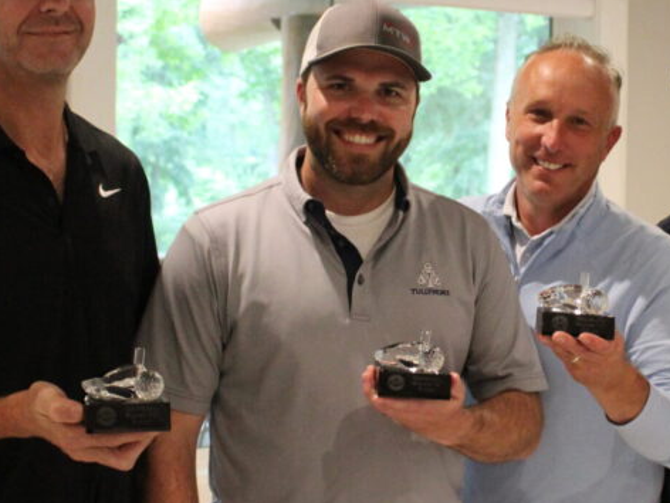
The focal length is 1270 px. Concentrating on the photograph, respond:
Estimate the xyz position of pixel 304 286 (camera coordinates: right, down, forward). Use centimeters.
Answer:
(-4, 5, 176)

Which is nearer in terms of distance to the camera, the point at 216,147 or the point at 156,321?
the point at 156,321

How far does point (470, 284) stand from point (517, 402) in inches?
7.3

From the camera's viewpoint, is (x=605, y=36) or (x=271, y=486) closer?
(x=271, y=486)

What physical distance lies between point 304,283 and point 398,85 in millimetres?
315

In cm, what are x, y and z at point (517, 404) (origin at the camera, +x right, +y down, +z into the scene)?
(27, 22, 184)

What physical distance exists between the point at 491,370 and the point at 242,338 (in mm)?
376

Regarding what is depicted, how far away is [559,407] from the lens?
1.97 meters

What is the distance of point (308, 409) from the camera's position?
1740 mm

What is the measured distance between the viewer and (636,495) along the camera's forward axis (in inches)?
78.3

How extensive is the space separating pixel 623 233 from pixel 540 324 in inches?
14.1

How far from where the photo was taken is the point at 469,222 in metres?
1.89

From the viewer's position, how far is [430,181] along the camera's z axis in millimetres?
4548

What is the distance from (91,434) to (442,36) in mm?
3163

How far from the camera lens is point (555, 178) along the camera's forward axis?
80.5 inches

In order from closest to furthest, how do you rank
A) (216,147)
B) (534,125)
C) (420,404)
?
1. (420,404)
2. (534,125)
3. (216,147)

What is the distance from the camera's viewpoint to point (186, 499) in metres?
1.81

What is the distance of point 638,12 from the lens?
4.74 metres

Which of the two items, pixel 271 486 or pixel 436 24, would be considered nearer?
pixel 271 486

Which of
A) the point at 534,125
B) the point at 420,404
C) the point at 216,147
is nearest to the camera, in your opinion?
the point at 420,404

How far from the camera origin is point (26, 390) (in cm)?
168

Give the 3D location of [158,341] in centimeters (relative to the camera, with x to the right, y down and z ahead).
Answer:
(-24, 12, 177)

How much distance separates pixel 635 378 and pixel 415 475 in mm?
338
